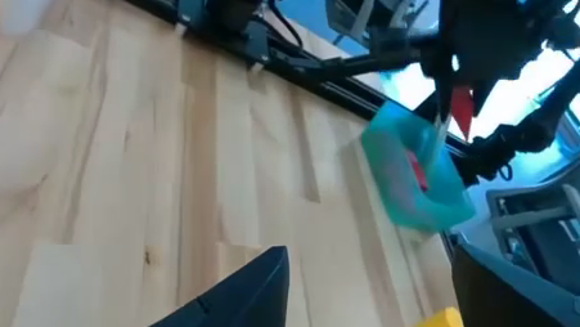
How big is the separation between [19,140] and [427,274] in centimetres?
45.6

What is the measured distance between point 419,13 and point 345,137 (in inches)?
72.11

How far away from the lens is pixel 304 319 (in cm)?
37.1

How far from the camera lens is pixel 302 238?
0.436m

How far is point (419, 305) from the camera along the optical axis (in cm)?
47.8

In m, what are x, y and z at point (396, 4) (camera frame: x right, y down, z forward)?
(0.544, -0.803, 2.119)

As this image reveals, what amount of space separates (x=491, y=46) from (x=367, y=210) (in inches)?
10.28

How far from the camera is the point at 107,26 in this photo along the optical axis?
0.467 meters

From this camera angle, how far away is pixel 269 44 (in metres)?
0.614

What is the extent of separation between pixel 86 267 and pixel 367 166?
0.403 meters

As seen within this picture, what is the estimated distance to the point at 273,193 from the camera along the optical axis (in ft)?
1.484

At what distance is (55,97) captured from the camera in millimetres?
374

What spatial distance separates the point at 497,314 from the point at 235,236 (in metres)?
0.326

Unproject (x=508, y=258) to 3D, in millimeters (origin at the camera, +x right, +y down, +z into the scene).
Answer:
(987, 425, 1766)

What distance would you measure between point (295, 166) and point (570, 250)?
1.815 m

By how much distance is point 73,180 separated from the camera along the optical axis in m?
0.334

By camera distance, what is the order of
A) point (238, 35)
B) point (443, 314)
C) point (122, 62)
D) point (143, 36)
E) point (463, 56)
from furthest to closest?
point (238, 35), point (143, 36), point (122, 62), point (443, 314), point (463, 56)

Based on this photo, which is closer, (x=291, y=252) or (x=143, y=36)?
(x=291, y=252)

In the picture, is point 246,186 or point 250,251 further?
point 246,186

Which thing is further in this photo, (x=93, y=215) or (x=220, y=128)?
(x=220, y=128)

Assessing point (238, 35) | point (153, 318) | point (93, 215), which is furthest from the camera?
point (238, 35)

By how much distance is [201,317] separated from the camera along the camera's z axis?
0.223 feet

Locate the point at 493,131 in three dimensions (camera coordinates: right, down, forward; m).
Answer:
(0.427, -0.067, 0.843)
